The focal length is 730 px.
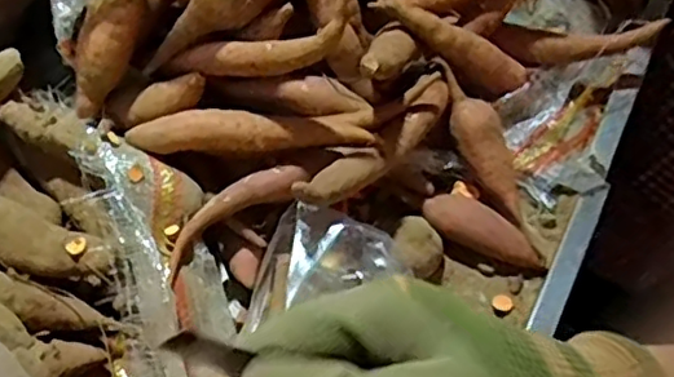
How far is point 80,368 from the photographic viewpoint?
51.3 centimetres

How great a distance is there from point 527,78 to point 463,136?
0.083 meters

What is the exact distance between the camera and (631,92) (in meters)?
0.642

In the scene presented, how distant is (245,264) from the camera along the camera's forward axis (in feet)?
1.778

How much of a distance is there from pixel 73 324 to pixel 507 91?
383mm

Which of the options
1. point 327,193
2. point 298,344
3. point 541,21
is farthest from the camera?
point 541,21

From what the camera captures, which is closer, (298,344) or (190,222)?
(298,344)

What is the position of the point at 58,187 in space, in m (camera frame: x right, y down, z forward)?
(-0.218, -0.001, 0.546)

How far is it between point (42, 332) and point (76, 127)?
15.6 cm

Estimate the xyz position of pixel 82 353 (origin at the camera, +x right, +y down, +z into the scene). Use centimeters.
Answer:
(-18.8, 12.2, 51.6)

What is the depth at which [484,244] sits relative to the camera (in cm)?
57.3

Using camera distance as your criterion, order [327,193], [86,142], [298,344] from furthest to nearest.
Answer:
[86,142] → [327,193] → [298,344]

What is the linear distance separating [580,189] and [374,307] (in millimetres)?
386

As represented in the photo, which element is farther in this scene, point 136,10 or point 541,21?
point 541,21

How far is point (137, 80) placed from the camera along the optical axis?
0.557 m

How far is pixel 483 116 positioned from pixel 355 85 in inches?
3.92

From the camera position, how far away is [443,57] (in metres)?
0.574

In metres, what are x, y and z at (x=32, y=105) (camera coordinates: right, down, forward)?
(-0.235, -0.065, 0.535)

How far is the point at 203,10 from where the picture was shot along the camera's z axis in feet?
1.659

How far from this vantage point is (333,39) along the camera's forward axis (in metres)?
0.457

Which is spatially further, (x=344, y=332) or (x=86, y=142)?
(x=86, y=142)

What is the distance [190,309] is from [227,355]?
0.273 meters

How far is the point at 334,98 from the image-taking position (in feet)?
1.808
